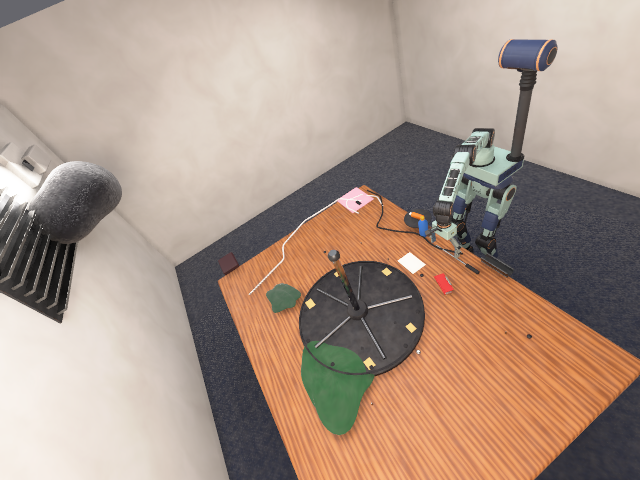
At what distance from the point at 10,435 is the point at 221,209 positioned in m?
2.90

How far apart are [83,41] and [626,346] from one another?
4.42 m

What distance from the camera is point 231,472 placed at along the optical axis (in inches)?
80.56

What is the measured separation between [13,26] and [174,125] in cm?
119.6

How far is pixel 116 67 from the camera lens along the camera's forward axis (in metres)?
2.56

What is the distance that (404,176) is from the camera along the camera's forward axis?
11.813 ft

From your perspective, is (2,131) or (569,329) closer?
(569,329)

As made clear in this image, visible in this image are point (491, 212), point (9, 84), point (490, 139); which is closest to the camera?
point (490, 139)

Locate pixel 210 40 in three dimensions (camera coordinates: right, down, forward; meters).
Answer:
(-1.019, -1.857, 2.789)

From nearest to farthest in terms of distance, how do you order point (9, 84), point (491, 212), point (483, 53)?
1. point (491, 212)
2. point (9, 84)
3. point (483, 53)

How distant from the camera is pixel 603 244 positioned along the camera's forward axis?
231.0 centimetres

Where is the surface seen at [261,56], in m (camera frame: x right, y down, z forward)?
(-0.598, -1.877, 3.066)

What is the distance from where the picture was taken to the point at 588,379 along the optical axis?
1208mm

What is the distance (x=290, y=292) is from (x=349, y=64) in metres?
2.97

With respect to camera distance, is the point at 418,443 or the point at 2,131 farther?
the point at 2,131

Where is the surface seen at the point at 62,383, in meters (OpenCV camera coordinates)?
(-1.129, 0.629, 1.314)

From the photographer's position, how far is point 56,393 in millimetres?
1259

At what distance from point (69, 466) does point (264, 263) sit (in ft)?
4.62

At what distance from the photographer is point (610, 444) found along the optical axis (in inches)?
62.42

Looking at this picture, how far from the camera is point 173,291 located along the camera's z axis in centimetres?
323.2

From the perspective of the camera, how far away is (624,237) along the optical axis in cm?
229.7

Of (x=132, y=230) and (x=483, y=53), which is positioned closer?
(x=483, y=53)

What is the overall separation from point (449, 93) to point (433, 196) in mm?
1306
